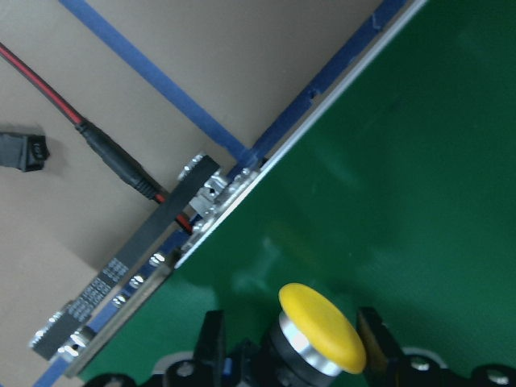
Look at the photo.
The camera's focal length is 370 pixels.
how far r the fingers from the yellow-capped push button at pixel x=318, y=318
25 millimetres

